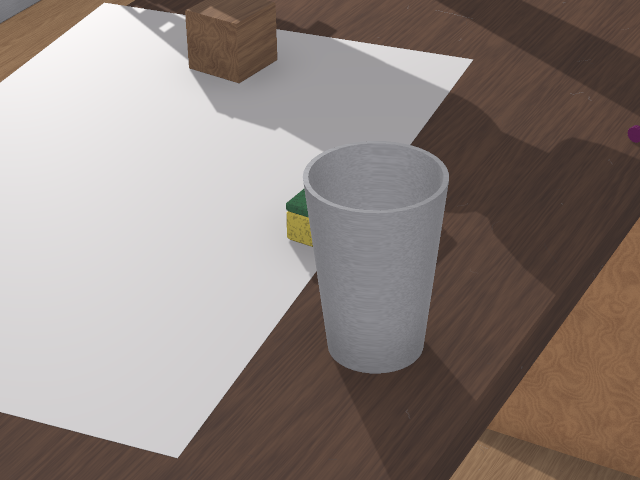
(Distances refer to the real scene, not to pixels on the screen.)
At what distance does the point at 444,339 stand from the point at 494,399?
5.0cm

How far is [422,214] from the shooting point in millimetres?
819

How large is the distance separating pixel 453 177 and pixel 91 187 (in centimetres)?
25.3

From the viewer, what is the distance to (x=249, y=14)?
1189 mm

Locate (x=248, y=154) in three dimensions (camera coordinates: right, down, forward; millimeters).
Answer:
(-52, -62, 1103)

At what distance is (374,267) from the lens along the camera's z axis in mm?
831

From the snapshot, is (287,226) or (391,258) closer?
(391,258)

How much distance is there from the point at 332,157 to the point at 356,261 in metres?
0.071

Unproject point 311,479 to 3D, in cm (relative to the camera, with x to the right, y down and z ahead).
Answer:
(-0.4, 12.6, 80.3)

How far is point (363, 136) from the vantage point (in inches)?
44.23

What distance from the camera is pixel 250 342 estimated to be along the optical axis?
2.976 ft

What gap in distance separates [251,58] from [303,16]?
0.403ft

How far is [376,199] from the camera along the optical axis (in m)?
0.889

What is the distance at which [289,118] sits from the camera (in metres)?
1.150

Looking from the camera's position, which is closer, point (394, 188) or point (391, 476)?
point (391, 476)

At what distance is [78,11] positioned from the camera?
337.5 centimetres

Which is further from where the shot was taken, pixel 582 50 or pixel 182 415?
pixel 582 50
